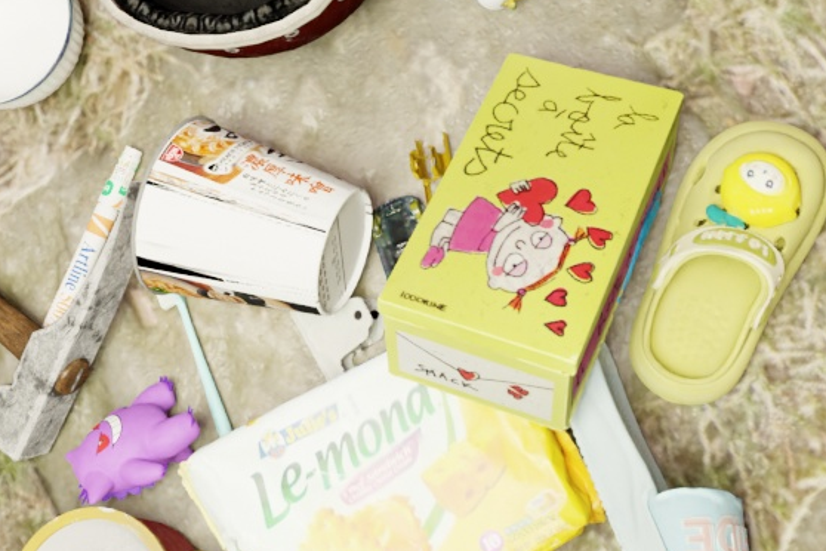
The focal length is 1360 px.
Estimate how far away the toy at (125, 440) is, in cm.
91.8
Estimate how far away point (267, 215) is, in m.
0.830
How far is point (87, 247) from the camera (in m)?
0.972
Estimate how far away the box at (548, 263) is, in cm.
82.4
